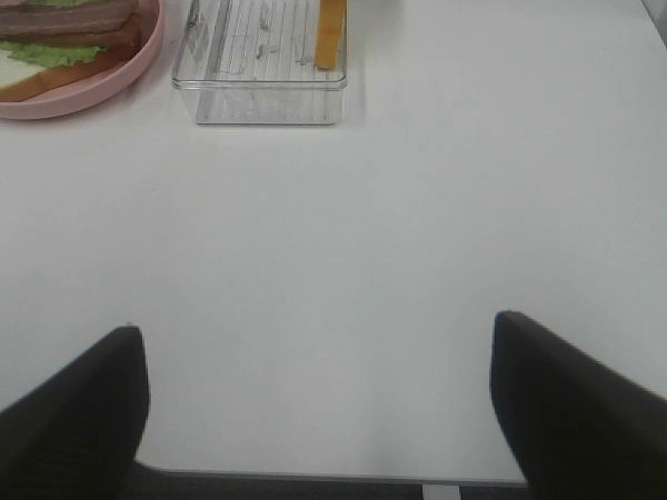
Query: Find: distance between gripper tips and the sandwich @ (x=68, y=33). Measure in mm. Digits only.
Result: 433
